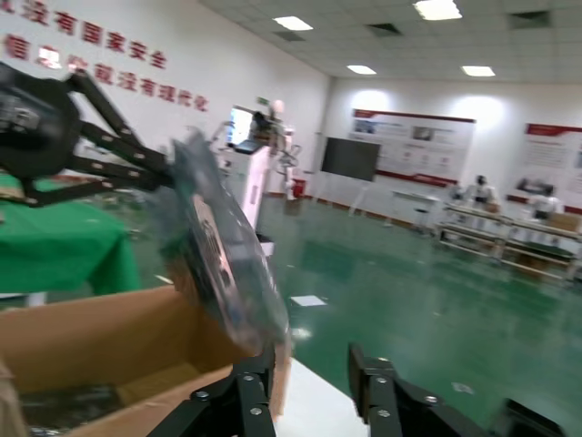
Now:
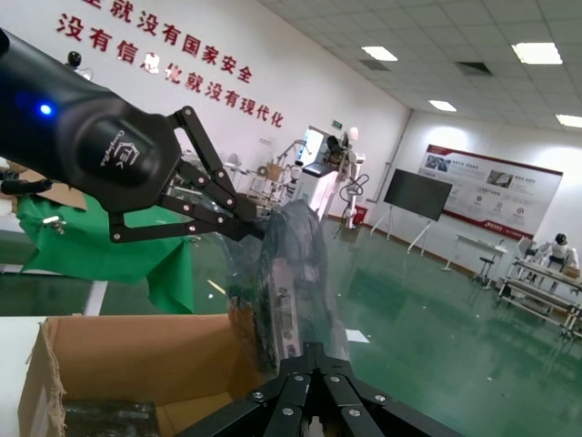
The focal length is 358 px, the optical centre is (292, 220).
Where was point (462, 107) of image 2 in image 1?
[379, 69]
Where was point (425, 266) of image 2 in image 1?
[367, 226]
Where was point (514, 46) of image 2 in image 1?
[415, 5]
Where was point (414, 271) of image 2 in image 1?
[358, 232]
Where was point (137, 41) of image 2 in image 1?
[27, 34]
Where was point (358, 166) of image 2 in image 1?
[288, 138]
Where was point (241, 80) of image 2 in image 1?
[155, 66]
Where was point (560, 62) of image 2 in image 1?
[459, 16]
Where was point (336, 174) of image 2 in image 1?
[268, 149]
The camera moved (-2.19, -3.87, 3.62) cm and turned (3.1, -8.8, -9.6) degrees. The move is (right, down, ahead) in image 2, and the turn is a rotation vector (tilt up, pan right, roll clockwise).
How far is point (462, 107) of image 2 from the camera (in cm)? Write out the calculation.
In image 1: (379, 69)
Lens distortion: small
Without the rotation = (379, 69) rotated by (-3.1, 8.8, 9.6) degrees = (461, 105)
Parallax in y = 105 − 107 = -2 px, too small to triangulate
Depth by eye ≈ 714.5 cm
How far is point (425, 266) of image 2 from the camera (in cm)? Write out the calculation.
In image 1: (367, 226)
Lens distortion: small
Without the rotation = (367, 226) rotated by (-3.1, 8.8, 9.6) degrees = (423, 264)
Parallax in x = 423 − 425 = -2 px, too small to triangulate
Depth by eye ≈ 690.4 cm
